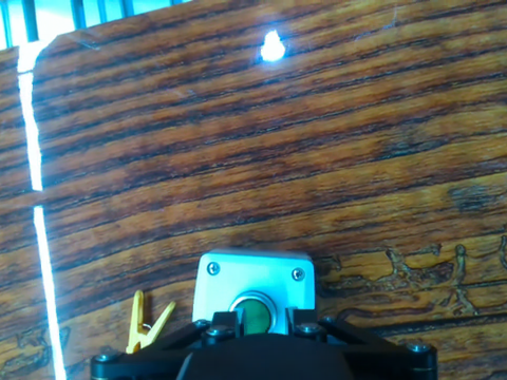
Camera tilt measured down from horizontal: 84 degrees
